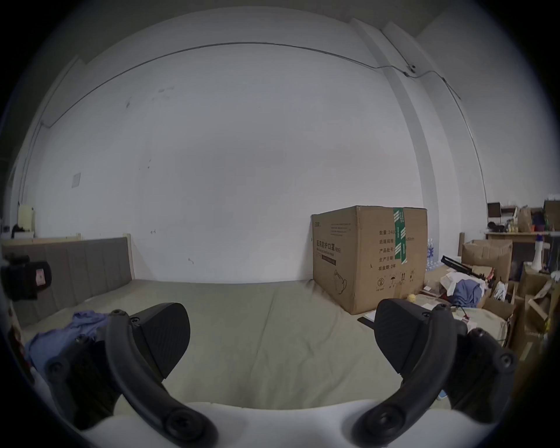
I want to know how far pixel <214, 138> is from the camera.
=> approximately 1.153m
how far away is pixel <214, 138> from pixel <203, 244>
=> approximately 0.844m
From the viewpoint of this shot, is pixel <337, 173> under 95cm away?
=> no
